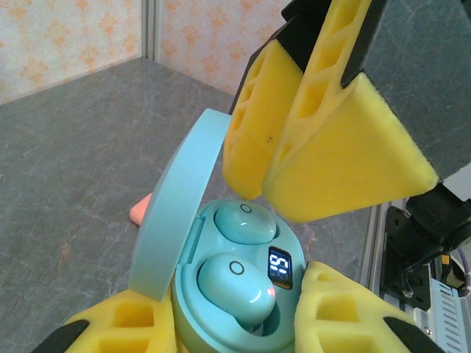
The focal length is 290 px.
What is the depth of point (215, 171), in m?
0.54
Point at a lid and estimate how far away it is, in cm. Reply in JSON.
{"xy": [175, 200], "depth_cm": 5.8}
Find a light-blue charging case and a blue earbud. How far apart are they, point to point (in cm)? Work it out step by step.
Light-blue charging case: at (179, 237), depth ≈ 6.0 cm
Blue earbud: at (231, 282), depth ≈ 7.1 cm
Offset across the image ≈ 1.7 cm
Depth offset = 7.1 − 6.0 = 1.1 cm
Total distance = √(offset across the image² + depth offset²) = √(1.7² + 1.1²) = 2.0 cm
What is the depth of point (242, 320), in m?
0.07
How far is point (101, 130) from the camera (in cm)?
55.7
